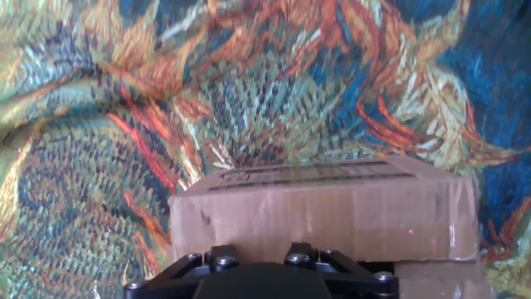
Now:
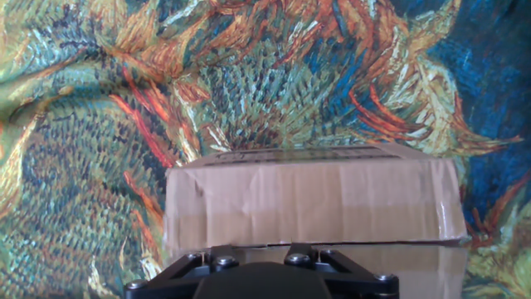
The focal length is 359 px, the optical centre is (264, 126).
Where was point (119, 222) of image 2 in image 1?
[120, 245]
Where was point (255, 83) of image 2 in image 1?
[257, 97]
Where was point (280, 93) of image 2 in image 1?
[284, 107]
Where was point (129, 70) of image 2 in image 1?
[126, 88]
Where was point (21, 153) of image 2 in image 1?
[16, 176]
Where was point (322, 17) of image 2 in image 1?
[325, 27]
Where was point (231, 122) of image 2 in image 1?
[234, 138]
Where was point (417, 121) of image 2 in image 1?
[428, 132]
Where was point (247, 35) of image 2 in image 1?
[248, 47]
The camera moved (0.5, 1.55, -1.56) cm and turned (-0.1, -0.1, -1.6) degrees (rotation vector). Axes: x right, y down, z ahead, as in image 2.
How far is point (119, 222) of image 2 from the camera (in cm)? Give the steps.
Same point in image 1: (120, 245)
Lens distortion: small
Without the rotation = (120, 245) rotated by (0.1, 0.1, 1.6) degrees = (118, 240)
Disparity in y = 240 − 222 = 18 px
Pixels from centre = 240 − 126 = 114 px
Depth = (focal length × move down − pixels from centre × move ahead) / disparity = (359 × 1.55 − 114 × (-1.56)) / 18 = (556.45 − (-177.84)) / 18 = 734.29 / 18 = 40.8 cm
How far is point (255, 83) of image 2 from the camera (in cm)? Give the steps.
Same point in image 1: (257, 97)
Lens distortion: small
Without the rotation = (257, 97) rotated by (0.1, 0.1, 1.6) degrees = (258, 96)
Disparity in y = 96 − 83 = 13 px
Pixels from centre = 96 − 126 = -30 px
Depth = (focal length × move down − pixels from centre × move ahead) / disparity = (359 × 1.55 − (-30) × (-1.56)) / 13 = (556.45 − 46.8) / 13 = 509.65 / 13 = 39.2 cm
